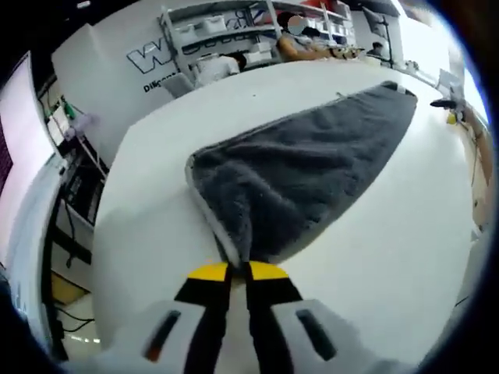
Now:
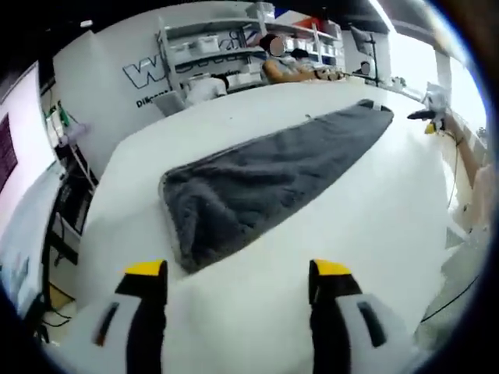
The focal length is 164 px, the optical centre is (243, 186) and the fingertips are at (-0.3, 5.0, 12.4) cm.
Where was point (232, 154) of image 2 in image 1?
[271, 132]
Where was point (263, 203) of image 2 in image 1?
[327, 192]
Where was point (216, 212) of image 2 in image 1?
[273, 204]
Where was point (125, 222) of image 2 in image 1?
[147, 214]
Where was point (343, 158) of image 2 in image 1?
[386, 142]
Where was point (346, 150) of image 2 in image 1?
[387, 134]
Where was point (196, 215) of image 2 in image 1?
[249, 209]
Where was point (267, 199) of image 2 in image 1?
[330, 188]
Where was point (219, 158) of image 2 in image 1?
[255, 136]
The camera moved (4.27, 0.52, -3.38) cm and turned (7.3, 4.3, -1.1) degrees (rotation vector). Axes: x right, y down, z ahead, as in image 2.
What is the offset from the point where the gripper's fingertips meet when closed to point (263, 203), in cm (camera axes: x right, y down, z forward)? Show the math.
In image 1: (327, 192)
Lens distortion: too large to triangulate
Depth by eye ≈ 17.1 cm
Right of the camera = (x - centre x) × depth / focal length = (263 - 243) × 17.1 / 164 = 2.1 cm
Down from the camera = (y - centre y) × depth / focal length = (203 - 186) × 17.1 / 164 = 1.8 cm
From the fingertips = (right, down, depth) - fingertips = (2.1, 1.8, 17.1) - (-0.3, 5.0, 12.4) = (2.4, -3.2, 4.7) cm
Between the fingers? no
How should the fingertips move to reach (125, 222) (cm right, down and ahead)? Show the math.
In image 1: (147, 214)
Lens distortion: too large to triangulate
Depth by eye ≈ 21.8 cm
Right of the camera ≈ -19.8 cm
Down from the camera ≈ 6.1 cm
From the fingertips = (right, down, depth) - fingertips = (-19.8, 6.1, 21.8) - (-0.3, 5.0, 12.4) = (-19.5, 1.1, 9.4) cm
Between the fingers? no
